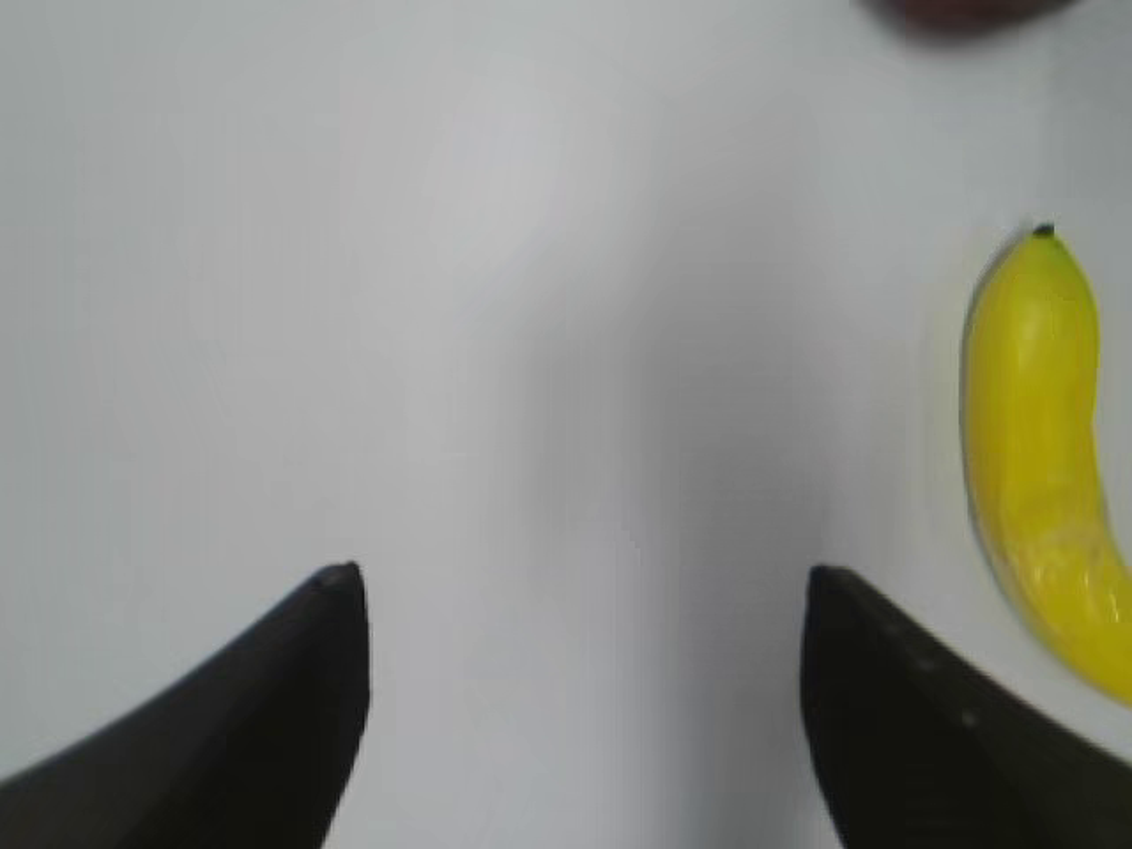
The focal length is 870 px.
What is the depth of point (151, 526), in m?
0.311
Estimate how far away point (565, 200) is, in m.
0.278
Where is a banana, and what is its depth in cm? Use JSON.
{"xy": [1044, 460], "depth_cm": 25.9}
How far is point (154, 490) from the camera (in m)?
0.308
